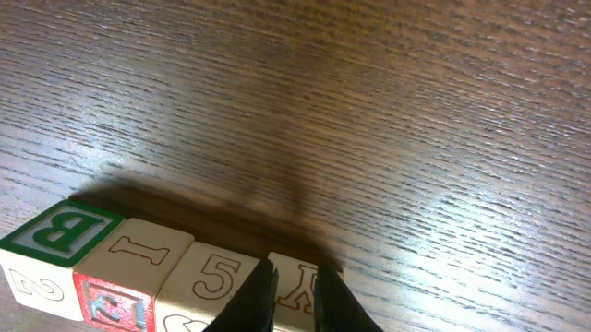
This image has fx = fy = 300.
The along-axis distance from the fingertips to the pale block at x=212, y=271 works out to 0.01 m.
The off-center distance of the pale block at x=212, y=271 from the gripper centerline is 0.03 m to the left.
